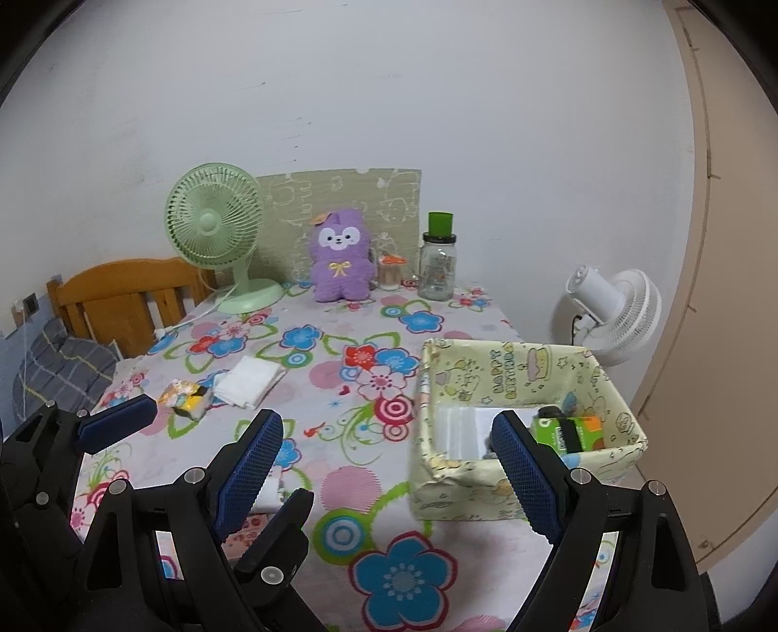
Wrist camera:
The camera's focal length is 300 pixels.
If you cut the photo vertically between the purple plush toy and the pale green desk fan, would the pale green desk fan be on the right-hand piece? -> no
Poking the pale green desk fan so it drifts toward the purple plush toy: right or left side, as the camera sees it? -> left
